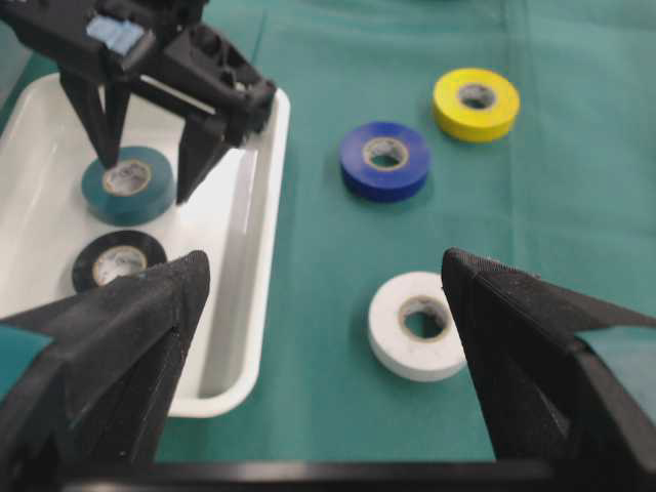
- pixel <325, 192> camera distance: 0.541 m
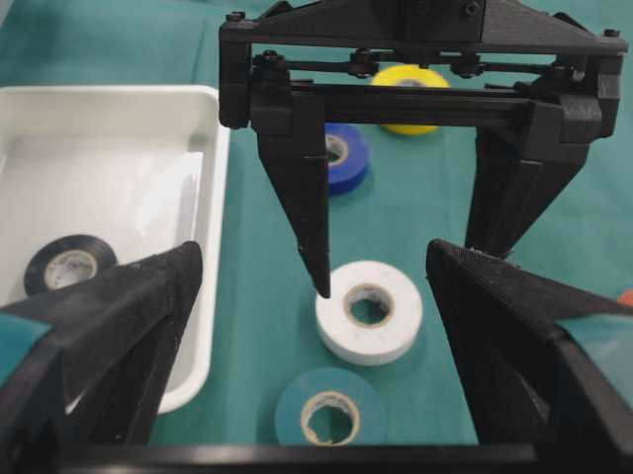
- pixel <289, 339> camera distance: 0.461 m
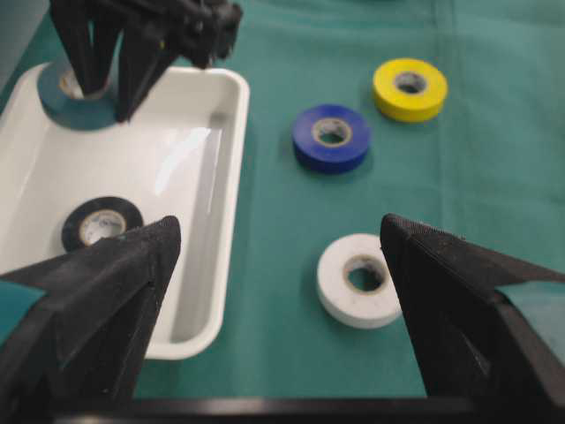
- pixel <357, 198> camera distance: 0.518 m
